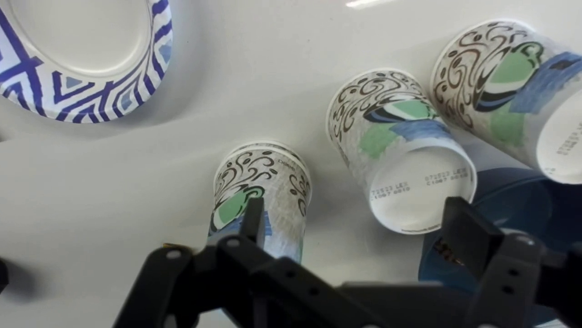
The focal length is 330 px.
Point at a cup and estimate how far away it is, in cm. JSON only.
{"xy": [411, 166], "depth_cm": 17.7}
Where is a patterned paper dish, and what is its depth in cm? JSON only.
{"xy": [85, 49], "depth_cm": 25.3}
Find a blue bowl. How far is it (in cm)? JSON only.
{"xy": [532, 205], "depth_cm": 33.2}
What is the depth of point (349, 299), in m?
0.080
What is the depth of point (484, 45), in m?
0.226
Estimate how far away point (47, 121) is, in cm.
28.3
